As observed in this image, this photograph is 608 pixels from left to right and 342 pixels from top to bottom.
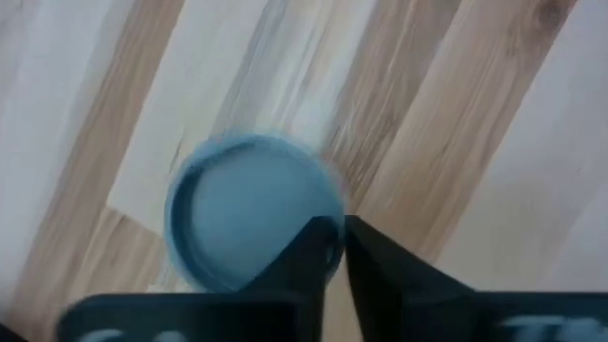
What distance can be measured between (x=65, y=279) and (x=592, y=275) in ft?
0.938

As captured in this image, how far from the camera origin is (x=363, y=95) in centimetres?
16.1

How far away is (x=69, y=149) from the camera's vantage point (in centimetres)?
19.3

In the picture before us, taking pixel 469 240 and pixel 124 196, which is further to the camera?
pixel 124 196

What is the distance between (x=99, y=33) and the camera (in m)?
0.189

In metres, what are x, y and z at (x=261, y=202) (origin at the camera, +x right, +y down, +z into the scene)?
(-0.015, 0.011, 0.111)

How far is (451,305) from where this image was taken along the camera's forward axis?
0.136 feet

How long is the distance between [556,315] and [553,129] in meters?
0.144

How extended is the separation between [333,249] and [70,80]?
0.196 m

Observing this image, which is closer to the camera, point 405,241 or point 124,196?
point 405,241

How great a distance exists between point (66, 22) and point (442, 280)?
24.3cm

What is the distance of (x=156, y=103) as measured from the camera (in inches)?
7.17

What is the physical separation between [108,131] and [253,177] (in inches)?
5.08

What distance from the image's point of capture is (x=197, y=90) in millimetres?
177

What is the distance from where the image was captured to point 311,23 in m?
0.165

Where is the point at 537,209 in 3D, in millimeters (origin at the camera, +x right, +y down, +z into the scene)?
(109, 18, 146)

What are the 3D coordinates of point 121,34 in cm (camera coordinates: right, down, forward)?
(-10.7, -8.0, 18.6)

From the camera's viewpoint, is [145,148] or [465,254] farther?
[145,148]

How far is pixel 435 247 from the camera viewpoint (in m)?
0.155

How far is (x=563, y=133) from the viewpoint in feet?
0.470

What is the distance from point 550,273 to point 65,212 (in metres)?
0.268
